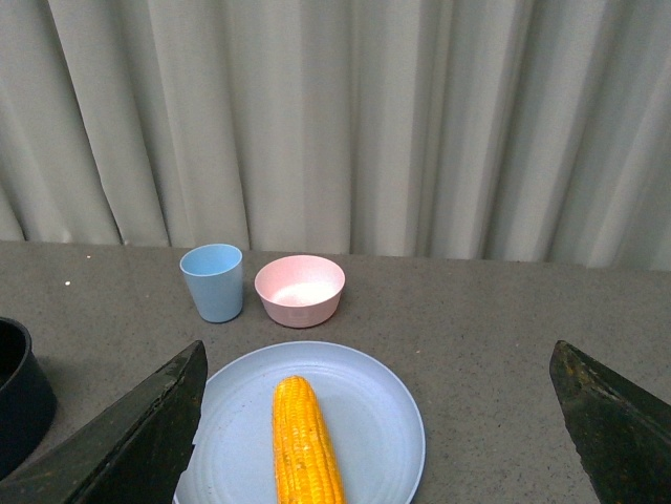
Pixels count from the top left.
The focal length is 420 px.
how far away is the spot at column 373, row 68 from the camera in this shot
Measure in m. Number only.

0.577

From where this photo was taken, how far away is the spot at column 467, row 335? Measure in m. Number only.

0.528

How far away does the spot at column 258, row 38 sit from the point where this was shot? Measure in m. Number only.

0.547

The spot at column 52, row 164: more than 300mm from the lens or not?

yes

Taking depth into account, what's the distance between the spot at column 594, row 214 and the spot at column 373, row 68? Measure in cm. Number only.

41.3

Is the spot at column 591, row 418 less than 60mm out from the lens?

no

